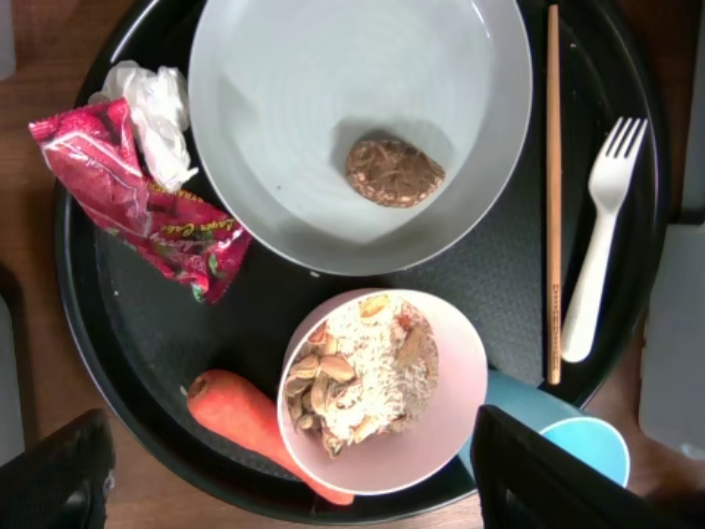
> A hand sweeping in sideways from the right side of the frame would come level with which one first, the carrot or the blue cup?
the blue cup
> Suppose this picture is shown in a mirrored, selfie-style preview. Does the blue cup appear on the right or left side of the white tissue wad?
left
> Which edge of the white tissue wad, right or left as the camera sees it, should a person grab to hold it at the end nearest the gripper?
right
